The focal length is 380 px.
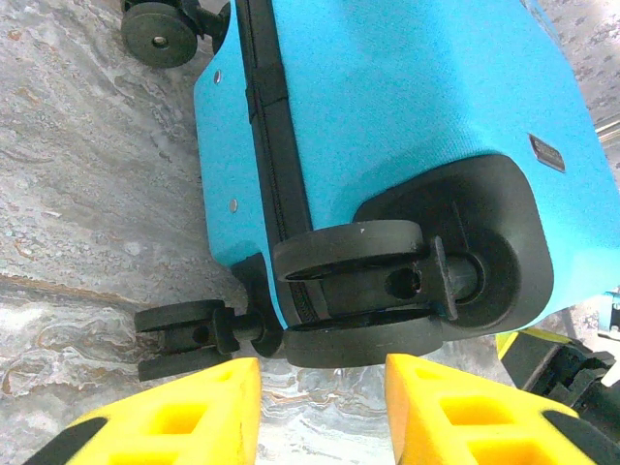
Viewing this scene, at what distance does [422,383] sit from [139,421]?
0.051 m

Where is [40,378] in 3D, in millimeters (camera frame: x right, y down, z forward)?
(-160, 85, 219)

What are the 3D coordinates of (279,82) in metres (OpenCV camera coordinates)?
(-0.021, -0.088, 0.223)

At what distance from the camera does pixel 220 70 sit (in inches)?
11.04

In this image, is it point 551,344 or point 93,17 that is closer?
point 93,17

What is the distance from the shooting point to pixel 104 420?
6.2 centimetres

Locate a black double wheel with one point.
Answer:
(354, 291)

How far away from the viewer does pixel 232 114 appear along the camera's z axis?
0.261 m

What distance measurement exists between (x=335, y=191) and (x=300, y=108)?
5.7 centimetres

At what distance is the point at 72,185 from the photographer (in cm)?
26.0

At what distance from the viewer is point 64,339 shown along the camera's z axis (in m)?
0.231

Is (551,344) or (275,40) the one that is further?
(551,344)

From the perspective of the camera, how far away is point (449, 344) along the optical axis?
0.465m

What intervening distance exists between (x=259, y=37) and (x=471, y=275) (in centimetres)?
19.1

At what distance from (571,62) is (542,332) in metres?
0.469

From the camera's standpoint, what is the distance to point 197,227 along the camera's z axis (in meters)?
0.308

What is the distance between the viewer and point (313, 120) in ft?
0.679

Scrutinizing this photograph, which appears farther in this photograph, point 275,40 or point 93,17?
point 93,17
